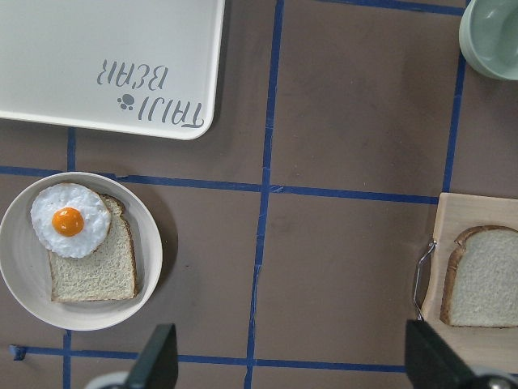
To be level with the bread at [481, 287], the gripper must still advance 32 centimetres.
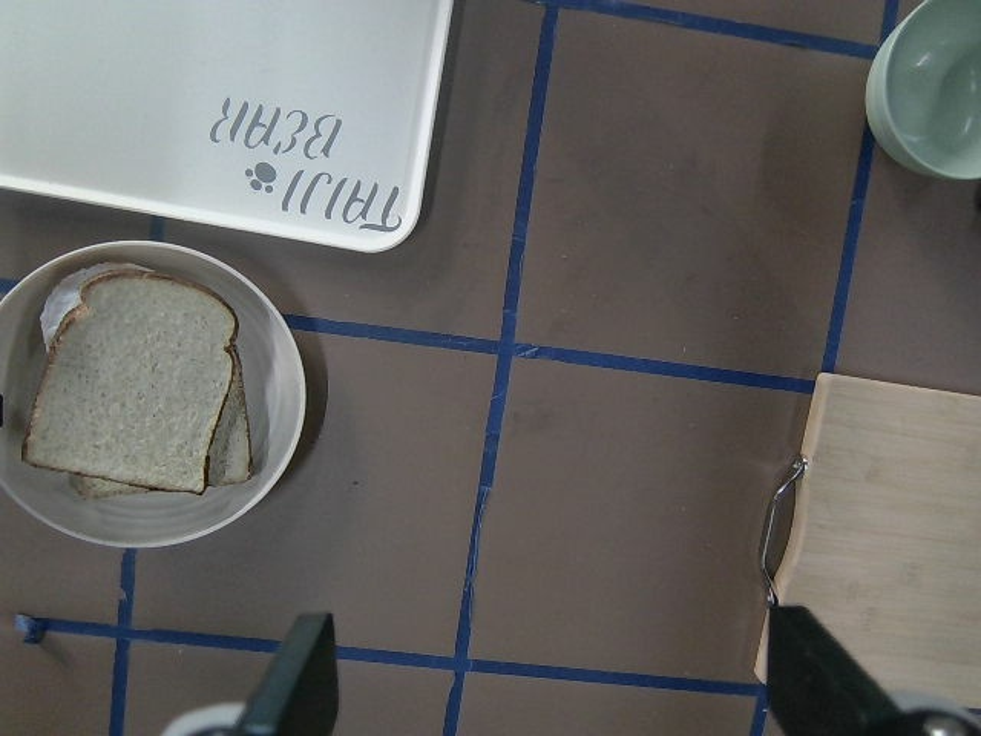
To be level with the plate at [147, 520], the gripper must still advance 32 centimetres.
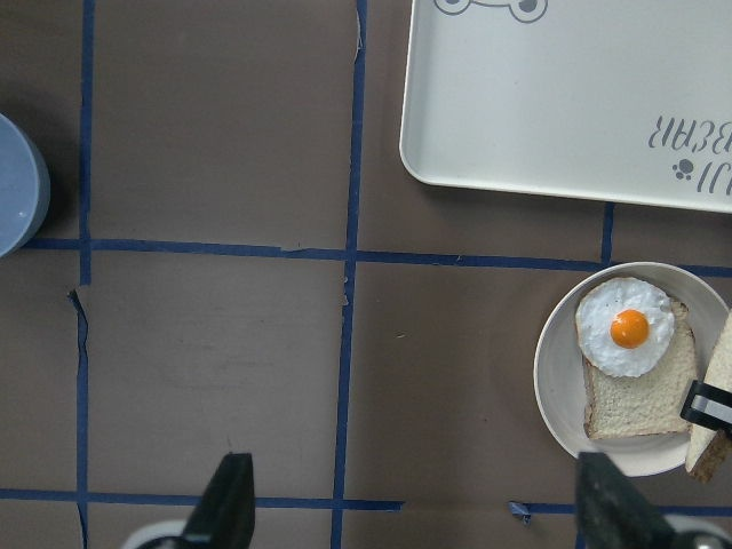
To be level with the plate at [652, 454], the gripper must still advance 33 centimetres.
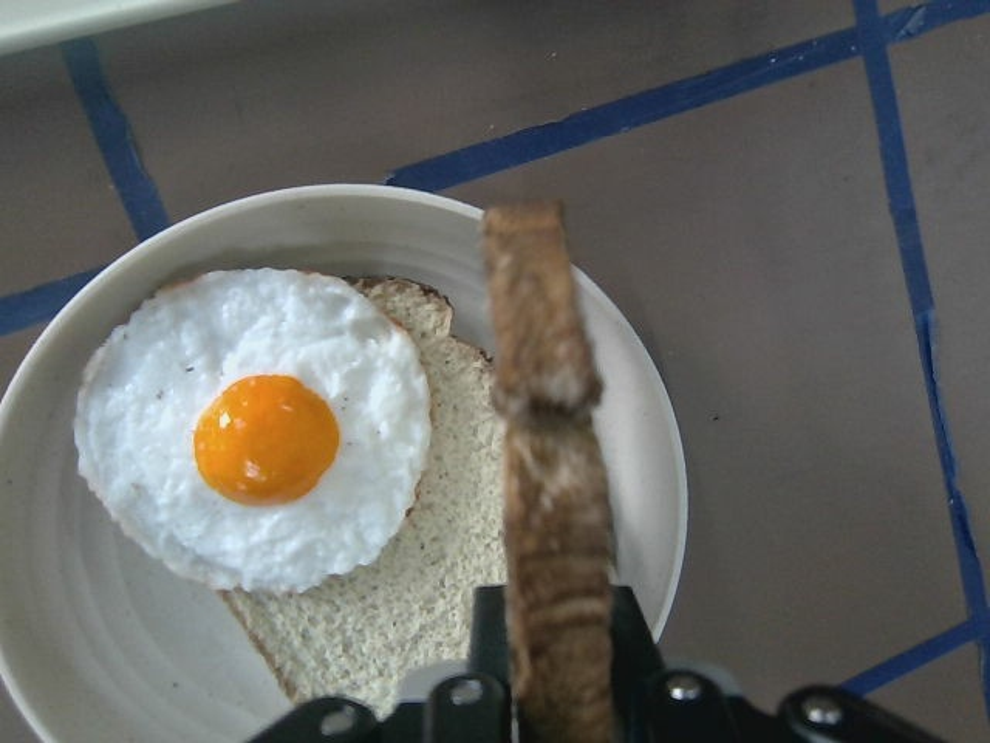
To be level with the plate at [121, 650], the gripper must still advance 5 centimetres.
